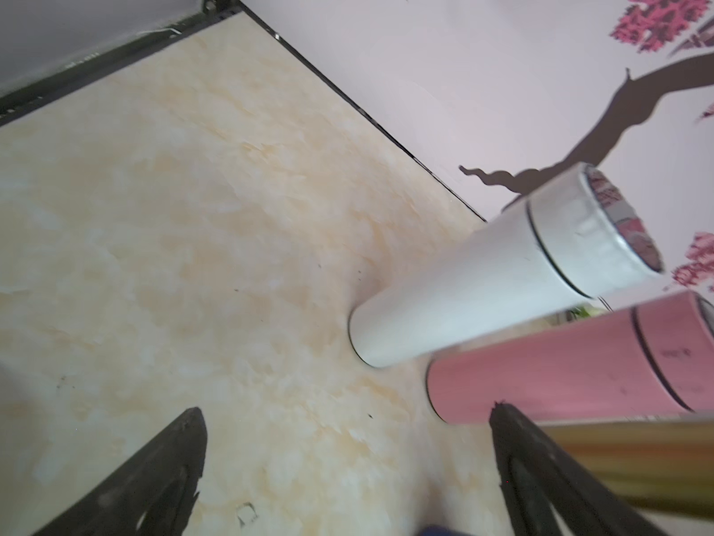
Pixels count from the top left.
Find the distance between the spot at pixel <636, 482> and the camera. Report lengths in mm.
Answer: Roughly 256 mm from the viewpoint.
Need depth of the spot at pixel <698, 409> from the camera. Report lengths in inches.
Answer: The depth is 7.1 in.
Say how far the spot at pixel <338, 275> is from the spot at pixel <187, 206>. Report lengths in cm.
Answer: Looks like 15.7 cm.
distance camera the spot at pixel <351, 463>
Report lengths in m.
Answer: Roughly 0.254 m.
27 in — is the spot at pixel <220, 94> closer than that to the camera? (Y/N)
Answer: Y
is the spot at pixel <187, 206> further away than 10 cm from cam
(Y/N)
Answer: Y
